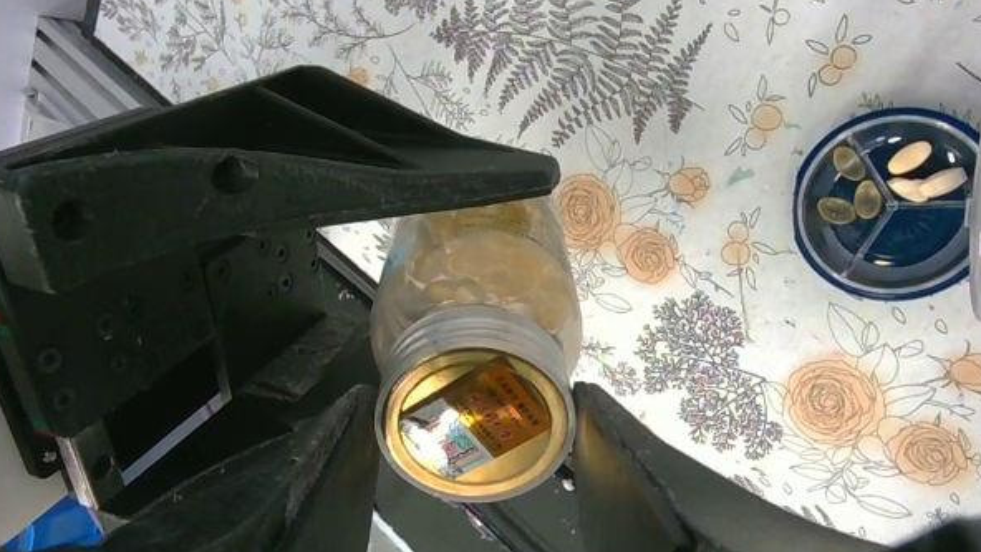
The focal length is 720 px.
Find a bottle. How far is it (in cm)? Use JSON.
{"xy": [478, 317], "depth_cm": 14.3}
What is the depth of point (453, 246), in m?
0.165
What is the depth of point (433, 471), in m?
0.148
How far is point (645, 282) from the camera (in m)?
0.357
